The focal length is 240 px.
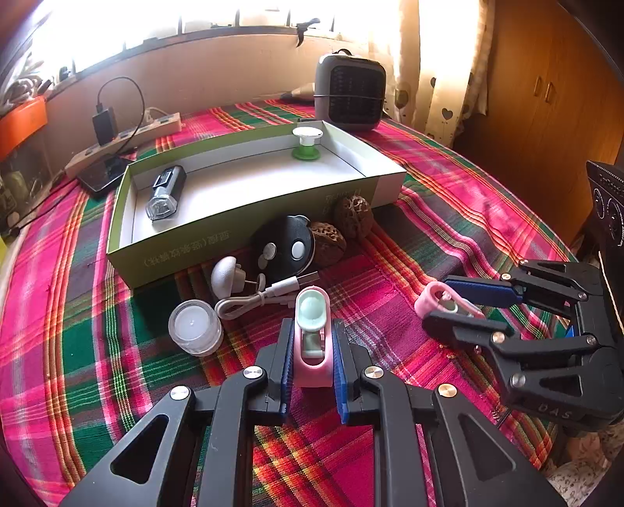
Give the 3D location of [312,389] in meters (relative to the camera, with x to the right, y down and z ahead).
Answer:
(0.000, 0.062, 0.109)

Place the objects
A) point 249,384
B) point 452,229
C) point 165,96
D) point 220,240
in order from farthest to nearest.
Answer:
point 165,96, point 452,229, point 220,240, point 249,384

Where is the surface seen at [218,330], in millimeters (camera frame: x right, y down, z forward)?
(-48, 34, 114)

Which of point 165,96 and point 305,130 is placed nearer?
point 305,130

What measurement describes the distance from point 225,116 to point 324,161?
0.291 metres

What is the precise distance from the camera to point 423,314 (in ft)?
0.417

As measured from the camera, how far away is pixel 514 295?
0.112 metres

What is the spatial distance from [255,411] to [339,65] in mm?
392

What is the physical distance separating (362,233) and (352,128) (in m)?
0.268

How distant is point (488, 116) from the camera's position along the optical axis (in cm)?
65.2

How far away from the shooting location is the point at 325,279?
0.503 feet

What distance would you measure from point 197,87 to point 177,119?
18.7cm

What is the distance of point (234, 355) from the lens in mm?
116

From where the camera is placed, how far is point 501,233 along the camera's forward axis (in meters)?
0.210

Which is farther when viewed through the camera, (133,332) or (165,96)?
(165,96)

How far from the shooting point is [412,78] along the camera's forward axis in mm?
402

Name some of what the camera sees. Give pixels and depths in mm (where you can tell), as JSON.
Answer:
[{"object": "wooden cupboard", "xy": [546, 97]}, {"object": "green box", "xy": [249, 230], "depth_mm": 155}]

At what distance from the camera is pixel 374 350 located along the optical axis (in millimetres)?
124
